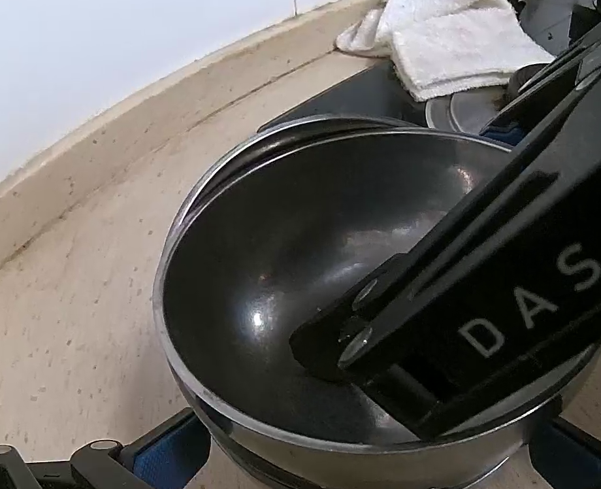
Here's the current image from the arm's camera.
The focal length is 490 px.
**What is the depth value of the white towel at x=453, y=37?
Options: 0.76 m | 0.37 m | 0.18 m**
0.37 m

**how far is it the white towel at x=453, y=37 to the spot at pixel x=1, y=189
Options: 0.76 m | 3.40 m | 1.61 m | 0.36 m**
0.36 m

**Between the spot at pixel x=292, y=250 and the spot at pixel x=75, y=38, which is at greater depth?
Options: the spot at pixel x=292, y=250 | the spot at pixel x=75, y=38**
the spot at pixel x=75, y=38

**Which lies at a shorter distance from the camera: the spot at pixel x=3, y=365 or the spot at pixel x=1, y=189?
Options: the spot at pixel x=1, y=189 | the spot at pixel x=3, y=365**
the spot at pixel x=3, y=365

